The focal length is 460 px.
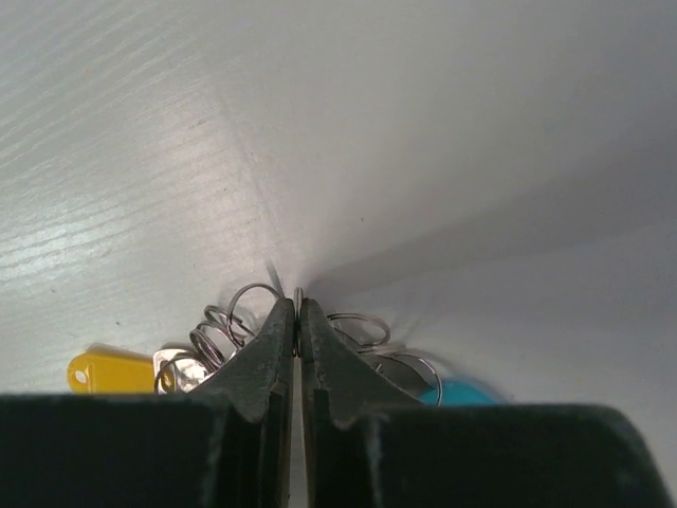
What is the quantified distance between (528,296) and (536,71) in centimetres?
6.3

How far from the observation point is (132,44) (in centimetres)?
13.7

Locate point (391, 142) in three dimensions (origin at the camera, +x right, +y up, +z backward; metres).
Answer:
(0.015, 0.032, -0.132)

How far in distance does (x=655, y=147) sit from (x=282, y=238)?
104 mm

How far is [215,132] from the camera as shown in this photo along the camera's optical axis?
14.1 cm

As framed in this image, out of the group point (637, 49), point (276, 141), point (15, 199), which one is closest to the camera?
point (637, 49)

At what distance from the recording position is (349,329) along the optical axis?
15.6 cm

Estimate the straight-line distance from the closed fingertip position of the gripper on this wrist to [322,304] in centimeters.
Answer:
1.0

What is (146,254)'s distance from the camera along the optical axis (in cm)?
16.3

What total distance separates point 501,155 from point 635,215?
0.124ft

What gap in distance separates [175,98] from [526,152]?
0.345 feet

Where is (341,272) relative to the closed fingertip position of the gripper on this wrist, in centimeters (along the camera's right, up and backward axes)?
(1.5, 1.1, -0.1)

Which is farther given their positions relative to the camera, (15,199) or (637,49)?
(15,199)

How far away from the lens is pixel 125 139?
0.149 metres

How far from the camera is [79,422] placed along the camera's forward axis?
0.031m

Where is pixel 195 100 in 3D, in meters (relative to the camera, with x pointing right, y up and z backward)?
(-0.045, 0.048, -0.139)

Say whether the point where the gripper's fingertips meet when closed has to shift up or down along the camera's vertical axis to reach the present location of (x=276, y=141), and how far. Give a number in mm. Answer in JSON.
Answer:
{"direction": "up", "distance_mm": 52}

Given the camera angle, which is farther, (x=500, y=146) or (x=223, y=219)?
(x=223, y=219)

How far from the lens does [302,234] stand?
0.483ft

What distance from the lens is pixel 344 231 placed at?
0.472 feet

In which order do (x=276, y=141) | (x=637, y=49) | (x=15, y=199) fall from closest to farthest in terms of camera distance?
(x=637, y=49) < (x=276, y=141) < (x=15, y=199)

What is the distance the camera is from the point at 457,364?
0.152 metres

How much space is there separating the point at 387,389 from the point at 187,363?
0.119 m

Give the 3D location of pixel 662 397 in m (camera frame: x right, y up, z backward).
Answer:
(0.096, -0.043, -0.142)

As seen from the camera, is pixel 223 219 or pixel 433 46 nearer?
pixel 433 46

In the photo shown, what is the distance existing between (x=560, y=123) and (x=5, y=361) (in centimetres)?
24.2

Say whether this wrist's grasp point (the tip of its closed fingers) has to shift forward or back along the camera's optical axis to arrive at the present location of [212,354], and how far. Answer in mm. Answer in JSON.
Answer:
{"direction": "forward", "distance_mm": 22}
